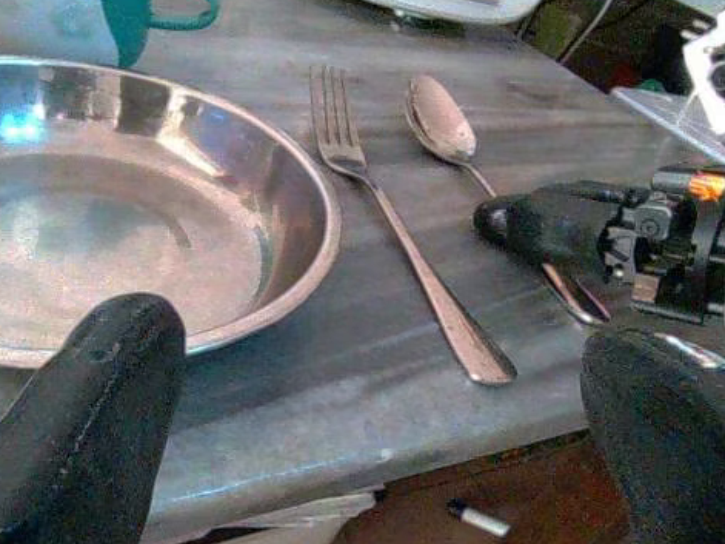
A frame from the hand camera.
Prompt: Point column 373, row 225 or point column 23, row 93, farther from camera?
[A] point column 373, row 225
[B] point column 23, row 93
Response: A

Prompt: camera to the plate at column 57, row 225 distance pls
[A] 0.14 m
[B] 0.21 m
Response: B

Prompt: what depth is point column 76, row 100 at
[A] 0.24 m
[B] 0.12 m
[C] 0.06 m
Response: A

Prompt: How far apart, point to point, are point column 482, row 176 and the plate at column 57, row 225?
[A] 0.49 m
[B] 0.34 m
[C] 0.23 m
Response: C

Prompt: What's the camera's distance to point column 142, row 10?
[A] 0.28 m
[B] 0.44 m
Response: A

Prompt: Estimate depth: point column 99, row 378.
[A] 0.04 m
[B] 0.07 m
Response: B

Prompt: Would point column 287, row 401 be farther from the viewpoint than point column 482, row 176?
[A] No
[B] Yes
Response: A

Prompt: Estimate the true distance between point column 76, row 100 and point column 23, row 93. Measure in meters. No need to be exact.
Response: 0.02 m

